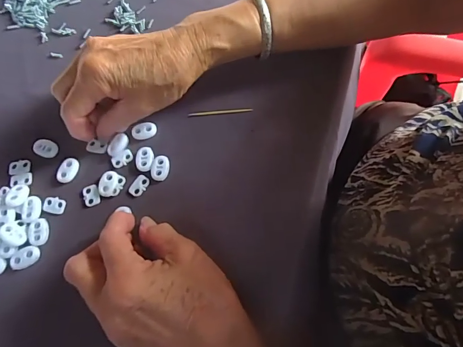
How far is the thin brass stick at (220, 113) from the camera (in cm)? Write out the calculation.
Edge pixels: (188, 115), (252, 110)
Real size ≈ 6.2 cm
Size in the image = sqrt((252 - 188)^2 + (115 - 110)^2) = 64 px
Focal length ≈ 350 px
Distance = focal length * real size / size in the image = 350 * 6.2 / 64 = 33.9 cm
